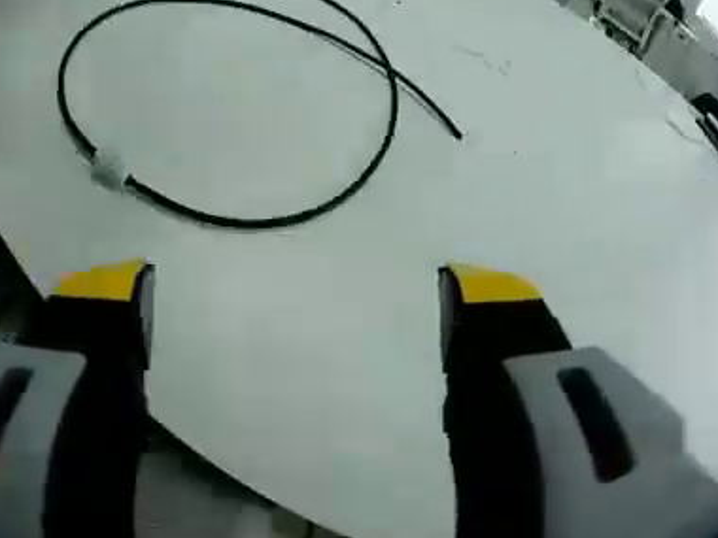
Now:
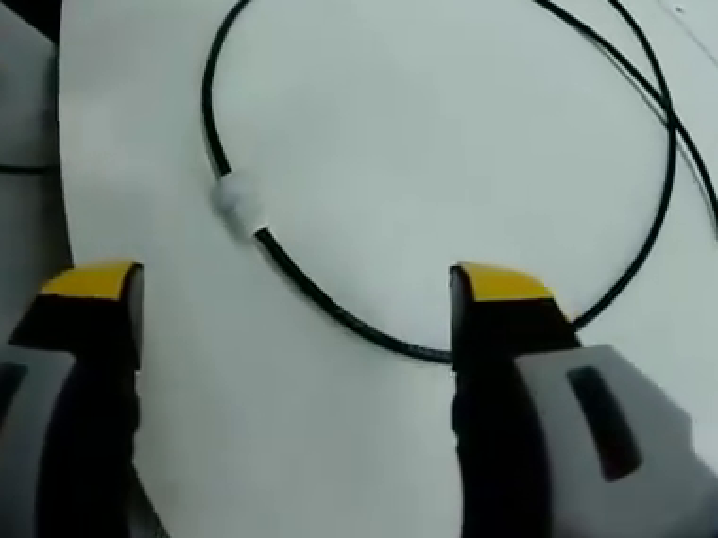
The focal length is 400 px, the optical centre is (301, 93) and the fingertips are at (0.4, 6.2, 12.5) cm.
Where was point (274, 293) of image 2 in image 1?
[145, 214]
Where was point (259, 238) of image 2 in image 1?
[128, 184]
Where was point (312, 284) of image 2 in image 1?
[168, 200]
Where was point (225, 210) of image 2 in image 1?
[101, 176]
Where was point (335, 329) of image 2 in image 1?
[189, 223]
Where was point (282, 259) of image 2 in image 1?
[147, 191]
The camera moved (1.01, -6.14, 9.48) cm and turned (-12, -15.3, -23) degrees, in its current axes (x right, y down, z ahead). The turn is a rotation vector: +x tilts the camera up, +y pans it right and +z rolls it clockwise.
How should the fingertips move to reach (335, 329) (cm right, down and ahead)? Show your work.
Match in image 1: (189, 223)
Lens distortion: too large to triangulate
Estimated depth ~ 15.8 cm
Right of the camera ~ 1.5 cm
Down from the camera ~ 10.7 cm
From the fingertips = (right, down, depth) - fingertips = (1.5, 10.7, 15.8) - (0.4, 6.2, 12.5) = (1.1, 4.5, 3.3) cm
Is that point where the fingertips would close? no
